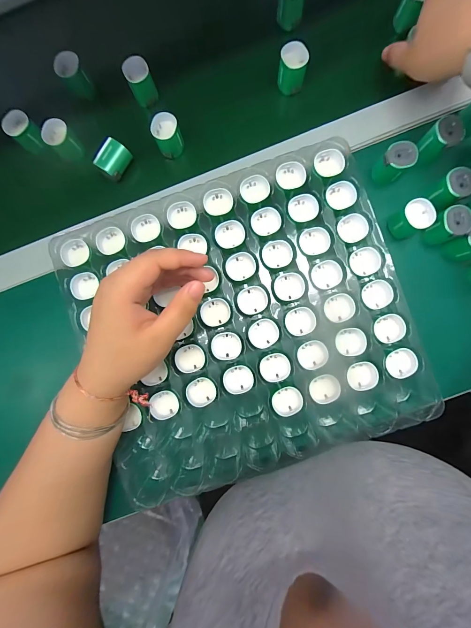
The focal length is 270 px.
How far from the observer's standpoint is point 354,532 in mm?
183

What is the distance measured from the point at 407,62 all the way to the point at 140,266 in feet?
1.144

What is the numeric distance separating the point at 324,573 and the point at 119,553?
783mm

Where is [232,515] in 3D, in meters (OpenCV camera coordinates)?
(-0.002, 0.169, 0.229)

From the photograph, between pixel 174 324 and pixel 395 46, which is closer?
pixel 174 324

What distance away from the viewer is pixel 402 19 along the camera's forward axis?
0.311 metres

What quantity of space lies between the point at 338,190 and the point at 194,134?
78.7 centimetres

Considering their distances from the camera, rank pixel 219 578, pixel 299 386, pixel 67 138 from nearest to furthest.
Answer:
pixel 219 578, pixel 299 386, pixel 67 138

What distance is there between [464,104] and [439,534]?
15.66 inches

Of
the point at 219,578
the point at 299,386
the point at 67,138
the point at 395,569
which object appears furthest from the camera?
the point at 67,138

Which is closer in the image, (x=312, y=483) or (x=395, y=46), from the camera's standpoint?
(x=312, y=483)

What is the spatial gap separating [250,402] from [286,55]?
1.258 ft

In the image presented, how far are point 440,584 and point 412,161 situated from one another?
0.331 metres

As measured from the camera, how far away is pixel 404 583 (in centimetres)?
15.4

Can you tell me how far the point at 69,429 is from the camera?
8.72 inches

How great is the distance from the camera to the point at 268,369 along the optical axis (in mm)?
285

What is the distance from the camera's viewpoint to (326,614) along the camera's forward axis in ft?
0.562

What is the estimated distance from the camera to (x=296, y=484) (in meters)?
0.232

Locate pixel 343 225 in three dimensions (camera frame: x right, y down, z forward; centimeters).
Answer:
(11.2, -9.2, 28.3)

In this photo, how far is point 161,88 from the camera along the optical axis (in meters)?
0.793

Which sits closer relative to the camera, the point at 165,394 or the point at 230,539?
the point at 230,539

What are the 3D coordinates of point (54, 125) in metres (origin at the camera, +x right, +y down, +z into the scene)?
(-0.203, -0.212, 0.306)

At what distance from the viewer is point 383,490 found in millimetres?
198
